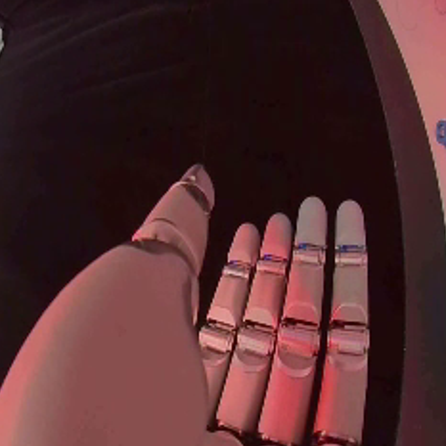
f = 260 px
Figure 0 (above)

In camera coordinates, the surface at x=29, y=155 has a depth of 75.6 cm.
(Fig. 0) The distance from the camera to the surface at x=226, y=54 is 75.3 cm.
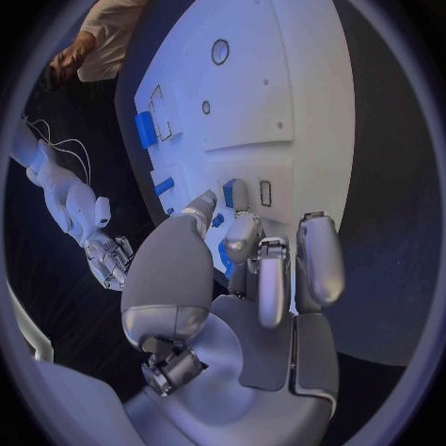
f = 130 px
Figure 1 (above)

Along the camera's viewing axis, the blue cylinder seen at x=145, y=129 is 19.0 cm out.
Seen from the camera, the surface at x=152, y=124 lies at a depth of 19.7 cm.
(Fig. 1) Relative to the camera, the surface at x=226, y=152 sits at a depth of 14.1 cm.
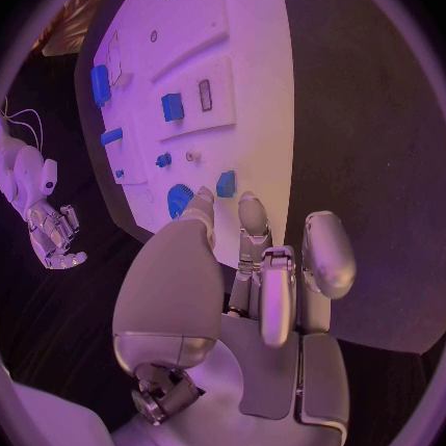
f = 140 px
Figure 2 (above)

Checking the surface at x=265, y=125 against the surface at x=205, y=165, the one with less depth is the surface at x=265, y=125.
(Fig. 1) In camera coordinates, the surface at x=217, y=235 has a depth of 24.3 cm.
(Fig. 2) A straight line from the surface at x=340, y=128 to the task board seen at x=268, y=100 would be 6.2 cm long.
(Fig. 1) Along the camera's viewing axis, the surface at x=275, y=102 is 8.1 cm out.
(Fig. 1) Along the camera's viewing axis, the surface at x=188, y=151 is 18.1 cm out.
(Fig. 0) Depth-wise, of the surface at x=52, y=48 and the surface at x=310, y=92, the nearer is the surface at x=310, y=92.
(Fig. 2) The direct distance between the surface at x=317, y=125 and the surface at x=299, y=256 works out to 11.7 cm.
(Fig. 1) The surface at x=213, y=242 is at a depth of 26.5 cm.
